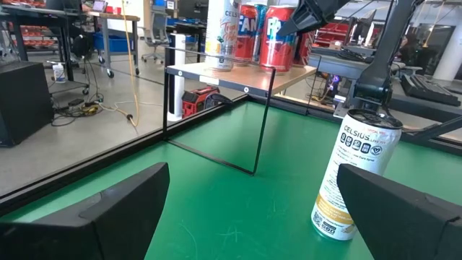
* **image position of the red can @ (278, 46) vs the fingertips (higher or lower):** higher
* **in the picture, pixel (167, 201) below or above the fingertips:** below
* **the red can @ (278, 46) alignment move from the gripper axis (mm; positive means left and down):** [-77, -57]
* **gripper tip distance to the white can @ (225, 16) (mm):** 350
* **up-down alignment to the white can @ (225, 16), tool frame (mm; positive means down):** -104
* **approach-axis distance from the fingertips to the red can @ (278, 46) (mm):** 388
